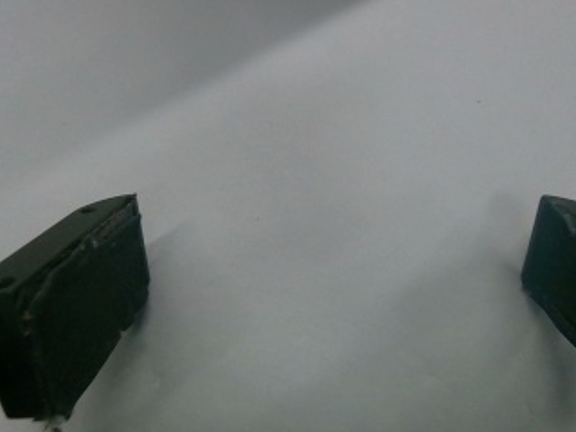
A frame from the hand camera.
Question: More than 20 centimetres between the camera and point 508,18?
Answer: No.

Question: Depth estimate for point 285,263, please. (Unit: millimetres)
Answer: About 101 millimetres.

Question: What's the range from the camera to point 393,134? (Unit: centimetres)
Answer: About 11.4 centimetres.

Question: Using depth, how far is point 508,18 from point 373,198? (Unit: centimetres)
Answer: About 8.6 centimetres.

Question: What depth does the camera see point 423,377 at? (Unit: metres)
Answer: About 0.090 metres.

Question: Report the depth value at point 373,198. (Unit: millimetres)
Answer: About 106 millimetres.

